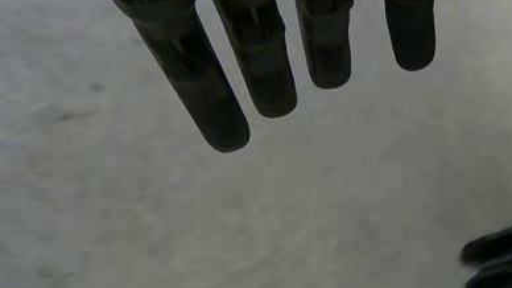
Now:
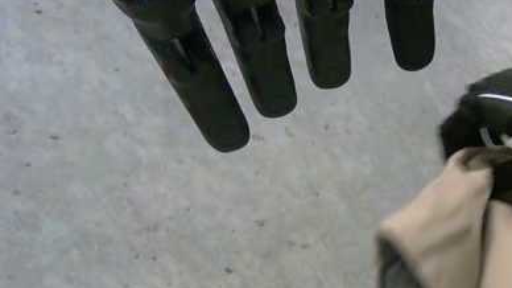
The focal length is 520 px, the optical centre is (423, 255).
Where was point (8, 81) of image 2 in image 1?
out of view
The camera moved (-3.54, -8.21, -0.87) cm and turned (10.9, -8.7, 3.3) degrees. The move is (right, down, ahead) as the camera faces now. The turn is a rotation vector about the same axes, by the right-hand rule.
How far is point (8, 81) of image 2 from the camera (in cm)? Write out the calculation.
In image 1: out of view, so can't triangulate
Depth ≈ 66.2 cm
